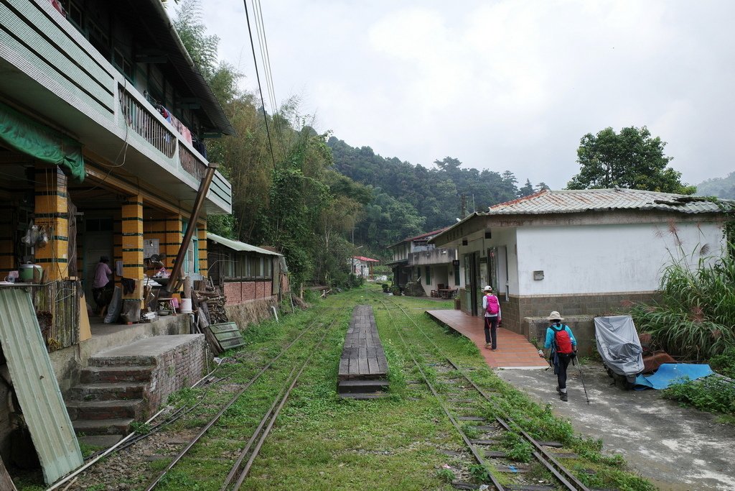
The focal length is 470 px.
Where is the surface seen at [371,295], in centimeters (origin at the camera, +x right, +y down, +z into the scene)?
(32, 404, 3747)

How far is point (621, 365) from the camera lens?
26.9 ft

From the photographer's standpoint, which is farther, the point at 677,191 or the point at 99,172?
the point at 677,191

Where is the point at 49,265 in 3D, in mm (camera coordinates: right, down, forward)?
(-4556, 288, 6668)

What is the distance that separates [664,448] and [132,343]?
8.00m

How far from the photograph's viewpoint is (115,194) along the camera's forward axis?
33.7ft

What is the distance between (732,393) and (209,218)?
19.6m

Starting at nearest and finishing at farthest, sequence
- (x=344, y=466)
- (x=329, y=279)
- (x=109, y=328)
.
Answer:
(x=344, y=466) < (x=109, y=328) < (x=329, y=279)

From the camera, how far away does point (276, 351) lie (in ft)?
40.2

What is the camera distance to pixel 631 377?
8023mm

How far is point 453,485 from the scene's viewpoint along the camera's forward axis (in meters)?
4.60

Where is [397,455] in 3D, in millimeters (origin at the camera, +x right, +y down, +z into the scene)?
(340, 2392, 5316)

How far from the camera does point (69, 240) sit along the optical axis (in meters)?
7.27

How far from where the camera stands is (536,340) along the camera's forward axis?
432 inches

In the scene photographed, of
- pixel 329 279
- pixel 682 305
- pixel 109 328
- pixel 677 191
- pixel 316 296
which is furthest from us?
pixel 329 279

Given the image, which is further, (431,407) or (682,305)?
(682,305)

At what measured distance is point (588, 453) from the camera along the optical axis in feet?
17.3

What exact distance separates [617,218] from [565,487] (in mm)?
8838

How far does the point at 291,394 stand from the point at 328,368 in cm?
211

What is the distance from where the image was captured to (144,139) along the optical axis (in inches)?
325

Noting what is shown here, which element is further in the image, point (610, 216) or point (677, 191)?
point (677, 191)

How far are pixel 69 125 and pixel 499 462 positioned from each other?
7.14m

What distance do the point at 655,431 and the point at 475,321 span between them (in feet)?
30.3
